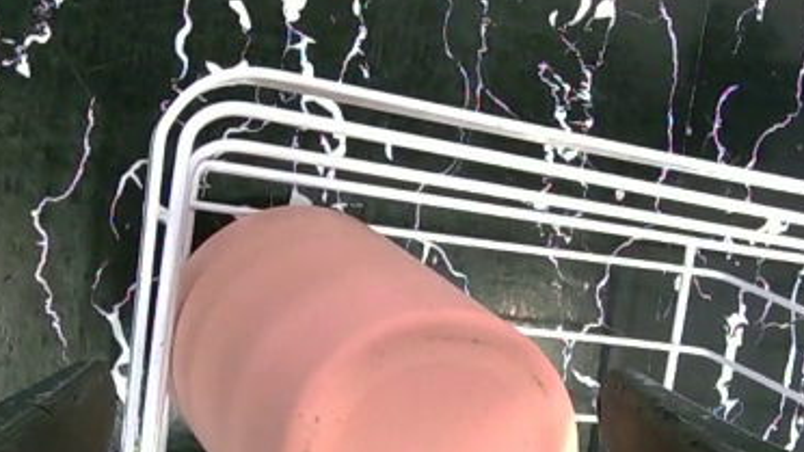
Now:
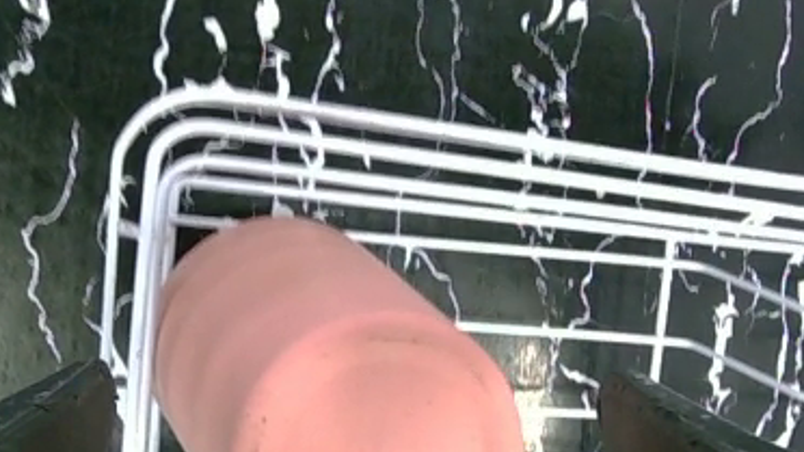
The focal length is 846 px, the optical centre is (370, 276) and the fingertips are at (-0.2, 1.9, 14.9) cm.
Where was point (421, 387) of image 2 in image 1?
[478, 390]
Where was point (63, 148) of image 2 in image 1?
[78, 125]
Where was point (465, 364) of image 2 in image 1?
[525, 367]
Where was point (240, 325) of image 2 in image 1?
[283, 319]
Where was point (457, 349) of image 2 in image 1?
[517, 351]
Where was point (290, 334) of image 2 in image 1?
[344, 330]
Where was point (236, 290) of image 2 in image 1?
[270, 282]
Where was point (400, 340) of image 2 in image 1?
[460, 340]
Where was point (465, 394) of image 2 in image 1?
[523, 399]
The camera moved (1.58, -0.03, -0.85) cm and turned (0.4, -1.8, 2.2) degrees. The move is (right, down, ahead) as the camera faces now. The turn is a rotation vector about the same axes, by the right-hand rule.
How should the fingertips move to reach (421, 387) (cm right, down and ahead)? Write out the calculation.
Same point in image 1: (478, 390)
Lens distortion: small
Corrected for the turn = (478, 390) rotated by (-0.4, 1.8, -2.2) degrees = (510, 392)
Disparity in x = 510 − 421 = 89 px
Pixels from centre = 510 − 370 = 140 px
Depth = (focal length × move right − pixels from centre × move ahead) ÷ disparity = (846 × 1.58 − 140 × (-0.85)) ÷ 89 = (1336.68 − (-119)) ÷ 89 = 1455.68 ÷ 89 = 16.4 cm
Right of the camera = (x − centre x) × depth ÷ focal length = (421 − 370) × 16.4 ÷ 846 = 1.0 cm
Down from the camera = (y − centre y) × depth ÷ focal length = (387 − 276) × 16.4 ÷ 846 = 2.2 cm
From the fingertips = (right, down, depth) − fingertips = (1.0, 2.2, 16.4) − (-0.2, 1.9, 14.9) = (1.2, 0.3, 1.5) cm
Between the fingers? maybe
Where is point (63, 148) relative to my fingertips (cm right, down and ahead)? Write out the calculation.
Same point in image 1: (78, 125)
Lens distortion: small
Corrected for the turn = (78, 125) rotated by (-0.4, 1.8, -2.2) degrees = (102, 143)
Disparity in x = 102 − 63 = 39 px
Pixels from centre = 102 − 370 = -268 px
Depth = (focal length × move right − pixels from centre × move ahead) ÷ disparity = (846 × 1.58 − (-268) × (-0.85)) ÷ 39 = (1336.68 − 227.8) ÷ 39 = 1108.88 ÷ 39 = 28.4 cm
Right of the camera = (x − centre x) × depth ÷ focal length = (63 − 370) × 28.4 ÷ 846 = -10.3 cm
Down from the camera = (y − centre y) × depth ÷ focal length = (148 − 276) × 28.4 ÷ 846 = -4.3 cm
From the fingertips = (right, down, depth) − fingertips = (-10.3, -4.3, 28.4) − (-0.2, 1.9, 14.9) = (-10.1, -6.2, 13.5) cm
Between the fingers? no
